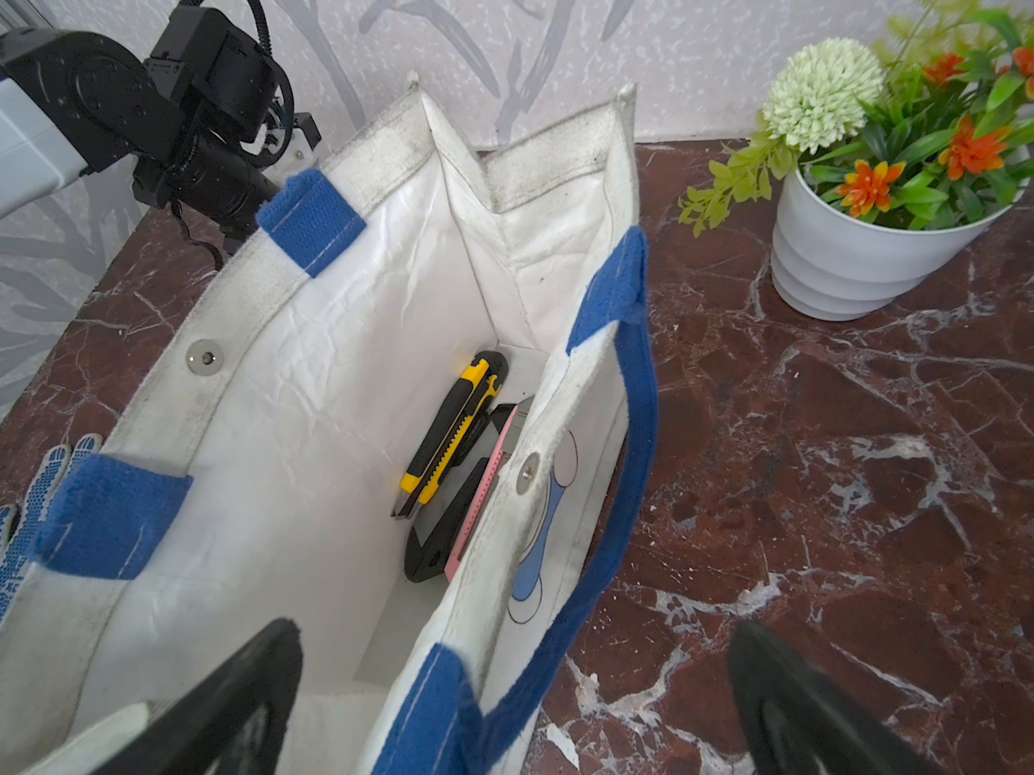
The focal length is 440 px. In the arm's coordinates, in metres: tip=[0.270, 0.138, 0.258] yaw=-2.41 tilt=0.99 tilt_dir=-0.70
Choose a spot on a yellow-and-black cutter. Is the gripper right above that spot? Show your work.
Yellow-and-black cutter: at (480, 383)
Spot straight below the gripper: (586, 649)
Error right in the image ≈ -0.074 m
Error up in the image ≈ 0.189 m
Image right, in the arm's axes = (cos(yaw), sin(yaw)) = (cos(-2.41), sin(-2.41)) = (-0.744, -0.668)
Image up, in the arm's axes = (-sin(yaw), cos(yaw)) = (0.668, -0.744)
Move = error right × image right + error up × image up = -0.074 × (-0.744, -0.668) + 0.189 × (0.668, -0.744) = (0.181, -0.091) m
Target = tip + move = (0.270, 0.138) + (0.181, -0.091) = (0.451, 0.047) m
Distance to move = √(0.181² + (-0.091)²) = 0.203 m
Lined up (within 0.02 m)? 0.203 ≥ 0.02, so no
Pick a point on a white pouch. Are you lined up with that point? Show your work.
White pouch: at (424, 254)
Spot straight below the gripper: (586, 649)
Error right in the image ≈ -0.072 m
Error up in the image ≈ 0.195 m
Image right, in the arm's axes = (cos(yaw), sin(yaw)) = (cos(-2.41), sin(-2.41)) = (-0.744, -0.668)
Image up, in the arm's axes = (-sin(yaw), cos(yaw)) = (0.668, -0.744)
Move = error right × image right + error up × image up = -0.072 × (-0.744, -0.668) + 0.195 × (0.668, -0.744) = (0.184, -0.097) m
Target = tip + move = (0.270, 0.138) + (0.184, -0.097) = (0.454, 0.041) m
Distance to move = √(0.184² + (-0.097)²) = 0.208 m
Lined up (within 0.02 m)? 0.208 ≥ 0.02, so no
